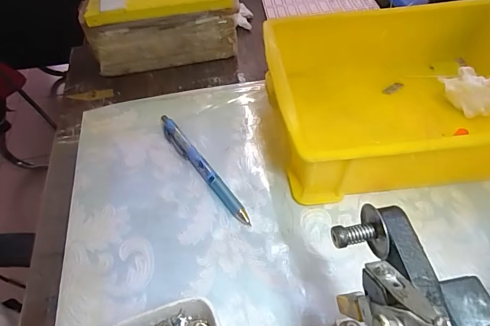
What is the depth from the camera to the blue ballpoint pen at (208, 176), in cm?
34.3
